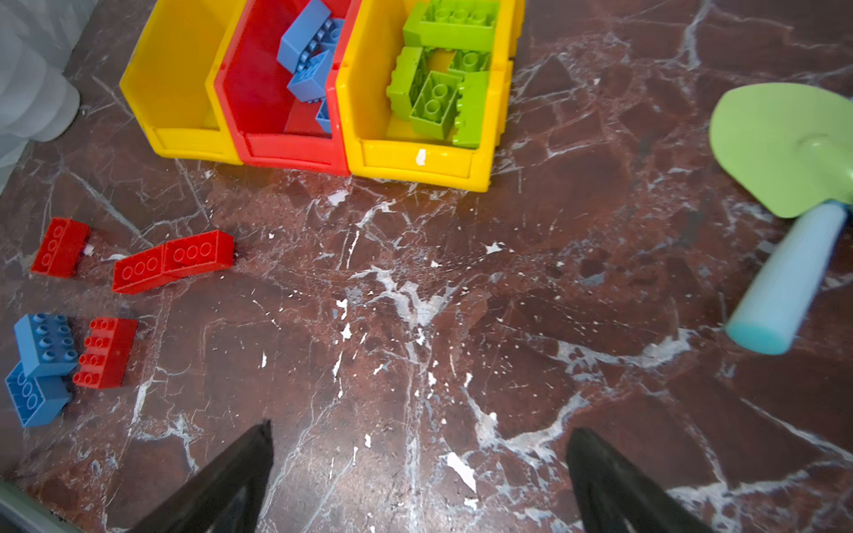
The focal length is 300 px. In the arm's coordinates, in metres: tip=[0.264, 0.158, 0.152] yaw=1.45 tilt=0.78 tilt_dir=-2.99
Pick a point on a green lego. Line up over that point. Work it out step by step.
Green lego: at (433, 112)
Going straight down, the gripper lands at: (461, 393)
Error right in the image ~ -0.011 m
Error up in the image ~ 0.226 m
Image right, in the arm's axes = (cos(yaw), sin(yaw)) = (cos(1.45), sin(1.45)) = (0.121, 0.993)
Image up, in the arm's axes = (-sin(yaw), cos(yaw)) = (-0.993, 0.121)
Move = error right * image right + error up * image up = -0.011 * (0.121, 0.993) + 0.226 * (-0.993, 0.121) = (-0.226, 0.016) m
New position = tip + move = (0.264, 0.158) + (-0.226, 0.016) = (0.038, 0.174) m
Distance to move = sqrt((-0.226)**2 + 0.016**2) = 0.227 m
Lined up to begin with (within 0.02 m)? 0.227 >= 0.02, so no
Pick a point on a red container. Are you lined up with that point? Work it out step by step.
Red container: at (259, 128)
Going straight down, the gripper lands at: (461, 393)
Error right in the image ~ -0.184 m
Error up in the image ~ 0.231 m
Image right, in the arm's axes = (cos(yaw), sin(yaw)) = (cos(1.45), sin(1.45)) = (0.121, 0.993)
Image up, in the arm's axes = (-sin(yaw), cos(yaw)) = (-0.993, 0.121)
Move = error right * image right + error up * image up = -0.184 * (0.121, 0.993) + 0.231 * (-0.993, 0.121) = (-0.252, -0.155) m
New position = tip + move = (0.264, 0.158) + (-0.252, -0.155) = (0.012, 0.003) m
Distance to move = sqrt((-0.252)**2 + (-0.155)**2) = 0.296 m
Lined up (within 0.02 m)? 0.296 >= 0.02, so no
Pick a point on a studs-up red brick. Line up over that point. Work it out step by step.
Studs-up red brick: at (108, 343)
Going straight down, the gripper lands at: (461, 393)
Error right in the image ~ -0.344 m
Error up in the image ~ 0.041 m
Image right, in the arm's axes = (cos(yaw), sin(yaw)) = (cos(1.45), sin(1.45)) = (0.121, 0.993)
Image up, in the arm's axes = (-sin(yaw), cos(yaw)) = (-0.993, 0.121)
Move = error right * image right + error up * image up = -0.344 * (0.121, 0.993) + 0.041 * (-0.993, 0.121) = (-0.082, -0.337) m
New position = tip + move = (0.264, 0.158) + (-0.082, -0.337) = (0.182, -0.179) m
Distance to move = sqrt((-0.082)**2 + (-0.337)**2) = 0.347 m
Lined up to begin with (within 0.02 m)? 0.347 >= 0.02, so no
